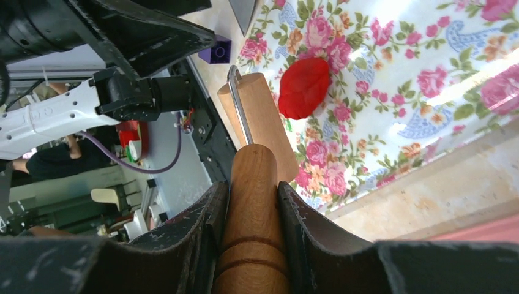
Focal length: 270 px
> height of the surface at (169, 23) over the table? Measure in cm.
12.1
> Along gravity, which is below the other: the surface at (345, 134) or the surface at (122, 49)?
surface at (345, 134)
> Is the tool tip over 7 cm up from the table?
yes
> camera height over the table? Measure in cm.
20.8
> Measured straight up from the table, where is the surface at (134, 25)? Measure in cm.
14.5
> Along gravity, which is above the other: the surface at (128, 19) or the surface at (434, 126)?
surface at (128, 19)
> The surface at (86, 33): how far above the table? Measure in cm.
17.9
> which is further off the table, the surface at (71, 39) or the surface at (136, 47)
surface at (71, 39)
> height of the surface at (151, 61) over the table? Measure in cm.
13.0
